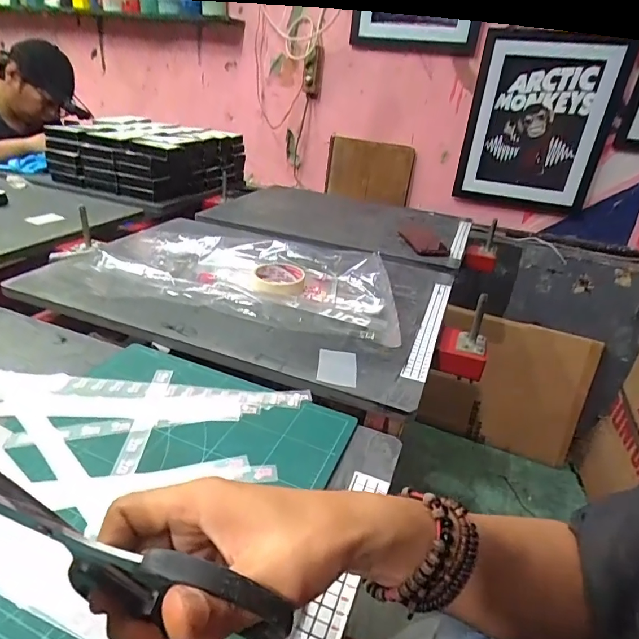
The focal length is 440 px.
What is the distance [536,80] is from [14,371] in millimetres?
1527

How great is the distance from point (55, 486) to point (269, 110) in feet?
5.907

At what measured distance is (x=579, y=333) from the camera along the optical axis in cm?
155.5

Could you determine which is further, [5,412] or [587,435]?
[587,435]

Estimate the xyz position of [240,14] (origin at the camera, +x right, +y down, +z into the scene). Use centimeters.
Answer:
(-30.9, -118.8, 169.9)

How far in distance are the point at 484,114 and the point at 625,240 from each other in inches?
25.40

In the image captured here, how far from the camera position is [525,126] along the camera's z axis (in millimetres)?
1450

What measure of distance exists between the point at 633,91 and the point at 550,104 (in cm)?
24.9

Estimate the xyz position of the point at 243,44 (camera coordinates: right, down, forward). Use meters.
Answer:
(-0.318, -1.143, 1.810)

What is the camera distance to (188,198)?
4.097 feet

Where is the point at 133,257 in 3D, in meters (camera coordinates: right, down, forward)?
(-0.336, -0.112, 0.788)

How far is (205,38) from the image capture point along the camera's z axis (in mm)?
1837

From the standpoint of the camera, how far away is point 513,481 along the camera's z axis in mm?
1575

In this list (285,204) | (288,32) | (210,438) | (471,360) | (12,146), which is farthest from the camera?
(288,32)

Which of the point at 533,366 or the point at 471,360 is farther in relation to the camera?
the point at 533,366

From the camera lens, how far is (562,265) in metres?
1.509

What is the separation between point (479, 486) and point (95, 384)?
1.425m

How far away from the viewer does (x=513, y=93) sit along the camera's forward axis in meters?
1.426

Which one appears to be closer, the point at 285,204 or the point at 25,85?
the point at 285,204

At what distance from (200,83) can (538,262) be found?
1.616 meters

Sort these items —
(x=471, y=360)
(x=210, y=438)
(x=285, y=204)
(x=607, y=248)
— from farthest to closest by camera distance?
1. (x=607, y=248)
2. (x=285, y=204)
3. (x=471, y=360)
4. (x=210, y=438)

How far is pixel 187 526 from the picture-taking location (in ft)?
0.709

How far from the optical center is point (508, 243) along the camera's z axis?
1544mm
